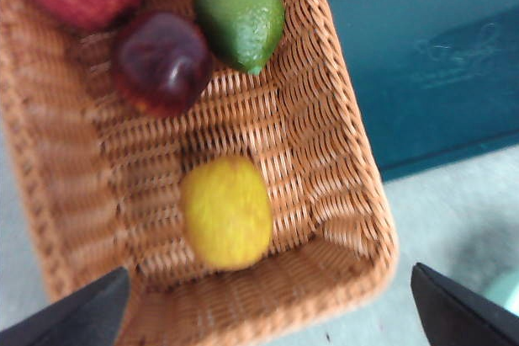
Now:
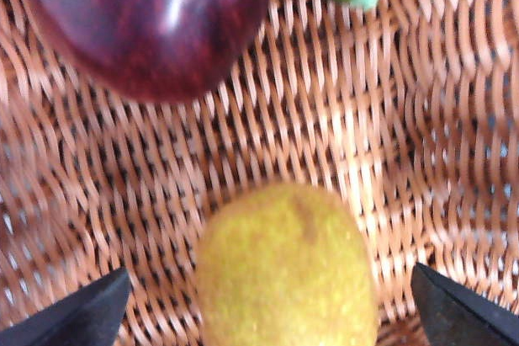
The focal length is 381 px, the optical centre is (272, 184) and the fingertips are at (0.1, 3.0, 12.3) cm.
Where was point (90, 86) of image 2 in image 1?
[120, 116]
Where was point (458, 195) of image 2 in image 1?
[315, 167]
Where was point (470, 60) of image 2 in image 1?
[312, 97]
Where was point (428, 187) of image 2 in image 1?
[302, 168]
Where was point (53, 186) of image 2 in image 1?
[97, 168]
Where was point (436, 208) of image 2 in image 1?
[308, 178]
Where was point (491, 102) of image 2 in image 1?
[322, 114]
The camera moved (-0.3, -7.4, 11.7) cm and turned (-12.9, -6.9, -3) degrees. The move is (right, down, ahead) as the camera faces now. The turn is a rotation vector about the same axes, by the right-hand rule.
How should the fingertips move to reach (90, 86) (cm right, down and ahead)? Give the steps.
Match in image 1: (120, 116)
Lens distortion: small
Without the rotation = (120, 116) rotated by (12.9, 6.9, 3) degrees = (169, 20)
Parallax in x = 169 - 90 = 79 px
Pixels from centre = 169 - 272 = -103 px
Depth = (focal length × move right - pixels from centre × move ahead) / parallax = (381 × (-0.3) - (-103) × 11.7) / 79 = (-114.3 - (-1205.1)) / 79 = 1090.8 / 79 = 13.8 cm
Right of the camera = (x - centre x) × depth / focal length = (90 - 272) × 13.8 / 381 = -6.6 cm
Down from the camera = (y - centre y) × depth / focal length = (86 - 184) × 13.8 / 381 = -3.5 cm
From the fingertips = (right, down, depth) - fingertips = (-6.6, -3.5, 13.8) - (0.1, 3.0, 12.3) = (-6.7, -6.5, 1.5) cm
Between the fingers? no
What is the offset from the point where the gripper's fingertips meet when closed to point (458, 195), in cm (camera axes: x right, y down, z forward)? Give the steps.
Match in image 1: (315, 167)
Lens distortion: small
Without the rotation = (315, 167) rotated by (12.9, 6.9, 3) degrees = (368, 81)
Parallax in y = 81 - 195 = -114 px
Pixels from centre = 81 - 184 = -103 px
Depth = (focal length × move down - pixels from centre × move ahead) / parallax = (381 × (-7.4) - (-103) × 11.7) / (-114) = (-2819.4 - (-1205.1)) / (-114) = -1614.3 / (-114) = 14.2 cm
Right of the camera = (x - centre x) × depth / focal length = (458 - 272) × 14.2 / 381 = 6.9 cm
Down from the camera = (y - centre y) × depth / focal length = (195 - 184) × 14.2 / 381 = 0.4 cm
From the fingertips = (right, down, depth) - fingertips = (6.9, 0.4, 14.2) - (0.1, 3.0, 12.3) = (6.8, -2.6, 1.9) cm
Between the fingers? no
